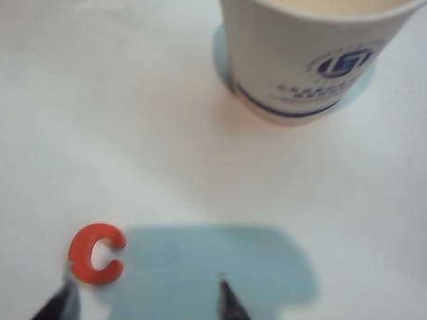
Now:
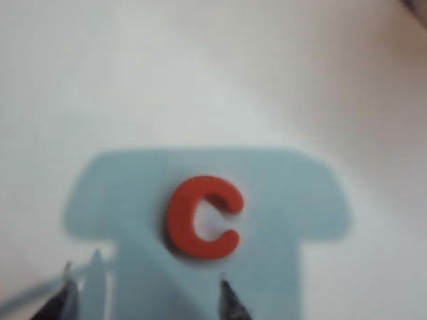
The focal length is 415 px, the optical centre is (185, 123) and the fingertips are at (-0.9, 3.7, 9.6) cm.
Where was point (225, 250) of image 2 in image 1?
[111, 274]
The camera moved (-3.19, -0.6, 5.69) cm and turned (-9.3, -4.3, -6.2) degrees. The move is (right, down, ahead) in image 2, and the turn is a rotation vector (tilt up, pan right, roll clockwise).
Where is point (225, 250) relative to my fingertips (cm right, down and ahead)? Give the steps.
Match in image 1: (111, 274)
Lens distortion: small
Without the rotation = (111, 274) rotated by (9.3, 4.3, 6.2) degrees = (134, 194)
Disparity in x = 134 - 225 = -91 px
Pixels from centre = 134 - 185 = -51 px
Depth = (focal length · move right - pixels from centre · move ahead) / disparity = (415 · (-3.19) - (-51) · 5.69) / (-91) = (-1323.85 - (-290.19)) / (-91) = -1033.66 / (-91) = 11.4 cm
Right of the camera = (x - centre x) · depth / focal length = (225 - 185) · 11.4 / 415 = 1.1 cm
Down from the camera = (y - centre y) · depth / focal length = (250 - 123) · 11.4 / 415 = 3.5 cm
From the fingertips = (right, down, depth) - fingertips = (1.1, 3.5, 11.4) - (-0.9, 3.7, 9.6) = (2.0, -0.2, 1.8) cm
Between the fingers? no
